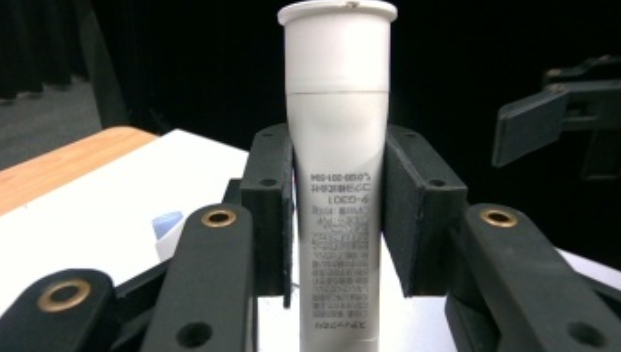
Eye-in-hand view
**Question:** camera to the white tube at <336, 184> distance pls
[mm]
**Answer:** 84 millimeters

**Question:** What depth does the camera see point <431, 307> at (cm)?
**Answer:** 28.9 centimeters

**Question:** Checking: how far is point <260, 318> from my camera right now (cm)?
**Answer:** 26.4 centimeters

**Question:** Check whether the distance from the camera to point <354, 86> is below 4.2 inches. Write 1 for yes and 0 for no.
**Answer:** 1

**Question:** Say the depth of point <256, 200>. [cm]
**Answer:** 6.9 centimeters

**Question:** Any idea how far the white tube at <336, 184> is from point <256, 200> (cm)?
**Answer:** 2.2 centimeters

